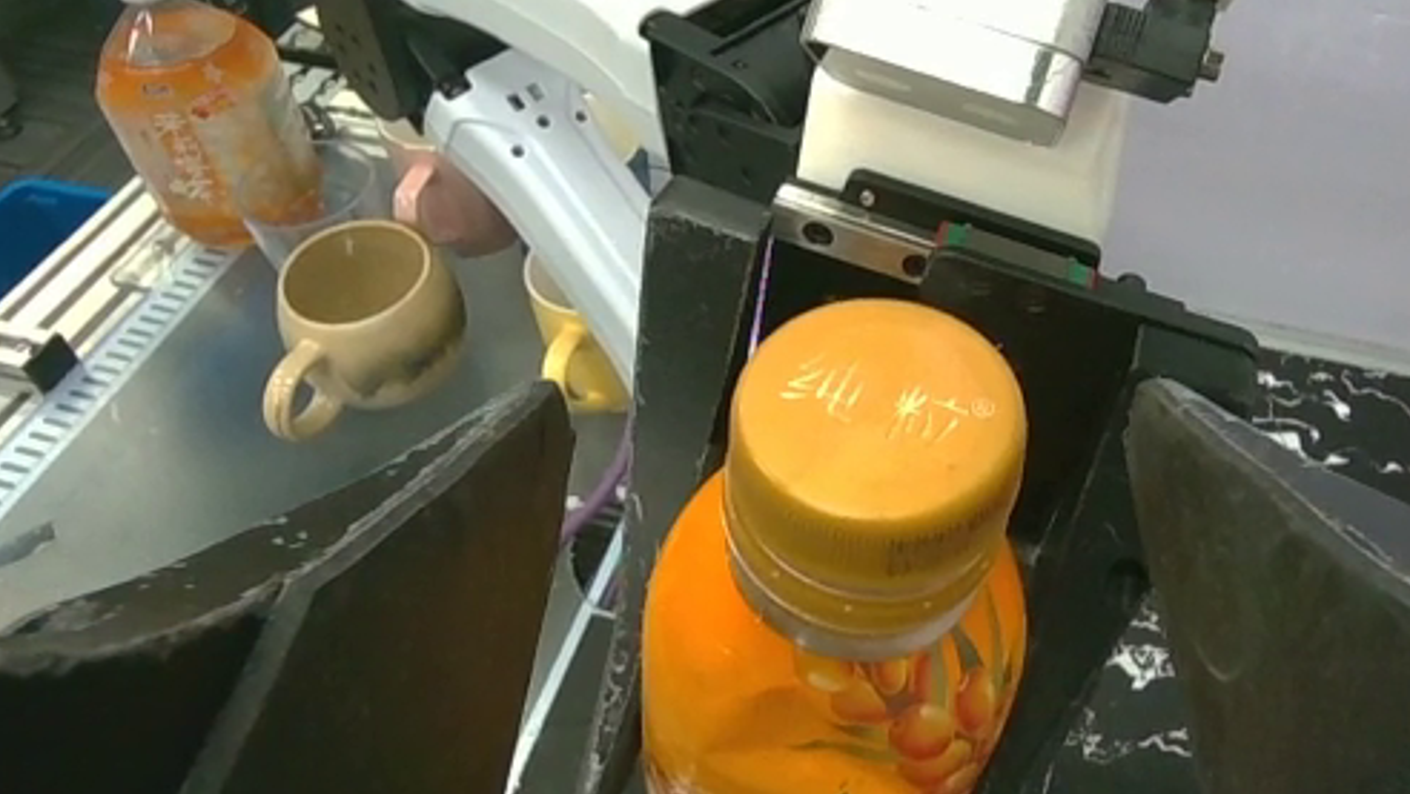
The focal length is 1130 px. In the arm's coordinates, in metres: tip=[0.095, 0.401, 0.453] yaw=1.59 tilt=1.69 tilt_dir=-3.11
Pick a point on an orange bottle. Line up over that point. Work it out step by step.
Orange bottle: pixel (835, 594)
Where the gripper would land: (837, 401)
Error right in the image: about 0.001 m
Error up in the image: about -0.021 m
Image right, in the arm's axes = (cos(yaw), sin(yaw)) = (cos(1.59), sin(1.59)) = (-0.019, 1.000)
Image up, in the arm's axes = (-sin(yaw), cos(yaw)) = (-1.000, -0.019)
Move = error right * image right + error up * image up = 0.001 * (-0.019, 1.000) + (-0.021) * (-1.000, -0.019) = (0.021, 0.001) m
Goal = tip + move = (0.095, 0.401) + (0.021, 0.001) = (0.116, 0.402) m
Distance to move = sqrt(0.021^2 + 0.001^2) = 0.021 m
Lined up before moving (within 0.02 m)? 0.021 >= 0.02, so no
